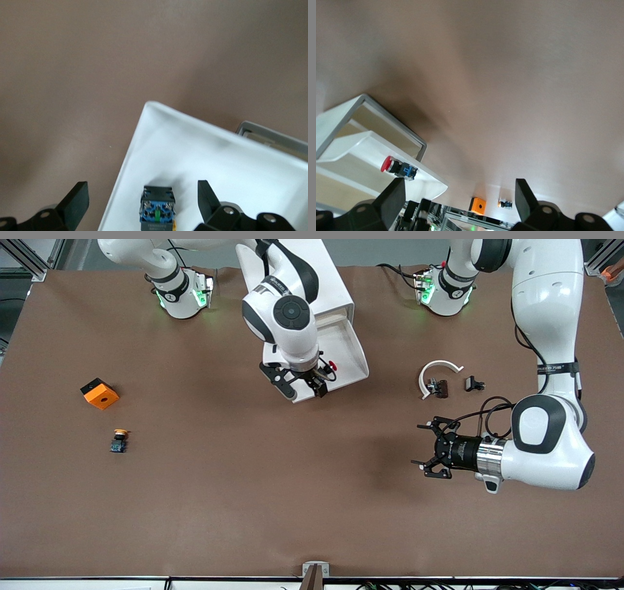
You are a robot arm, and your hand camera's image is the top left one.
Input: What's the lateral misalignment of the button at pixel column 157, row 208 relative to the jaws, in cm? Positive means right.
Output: +1.3
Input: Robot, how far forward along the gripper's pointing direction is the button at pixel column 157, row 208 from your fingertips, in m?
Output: 0.021
